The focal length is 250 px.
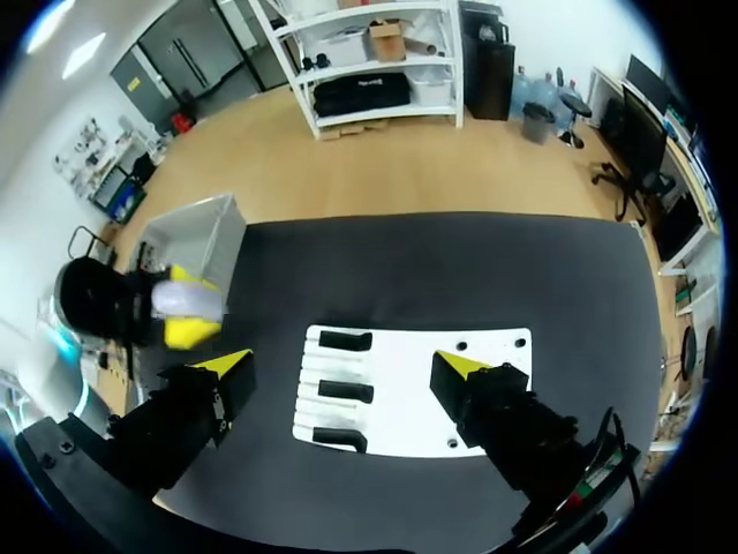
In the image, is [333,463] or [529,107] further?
[529,107]

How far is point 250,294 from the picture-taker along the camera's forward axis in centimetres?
37.6

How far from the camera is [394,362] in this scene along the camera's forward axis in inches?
10.85

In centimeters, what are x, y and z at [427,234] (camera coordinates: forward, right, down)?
(34.6, 10.9, -5.1)

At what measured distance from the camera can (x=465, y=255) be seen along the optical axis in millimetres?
317

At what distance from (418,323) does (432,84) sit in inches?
67.82

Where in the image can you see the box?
[203, 236]

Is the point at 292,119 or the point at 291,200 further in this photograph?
the point at 292,119

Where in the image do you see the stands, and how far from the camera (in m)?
(344, 389), 0.257 m

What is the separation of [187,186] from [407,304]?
2.790 m

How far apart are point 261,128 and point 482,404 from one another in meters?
2.822

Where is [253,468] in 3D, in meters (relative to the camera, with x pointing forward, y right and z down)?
(0.246, -0.146, 0.290)

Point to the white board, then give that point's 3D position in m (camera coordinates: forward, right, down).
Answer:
[405, 391], at (0.257, 0.061, 0.143)

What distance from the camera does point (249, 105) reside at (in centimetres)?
268.9

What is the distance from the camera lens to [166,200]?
2172 millimetres

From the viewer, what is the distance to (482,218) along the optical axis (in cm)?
33.4

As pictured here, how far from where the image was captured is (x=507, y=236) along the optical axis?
312mm

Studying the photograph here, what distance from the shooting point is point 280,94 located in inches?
100.34

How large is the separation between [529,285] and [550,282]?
39 millimetres

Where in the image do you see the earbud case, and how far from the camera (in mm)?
[183,299], 140 mm

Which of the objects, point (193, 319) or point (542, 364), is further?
point (542, 364)
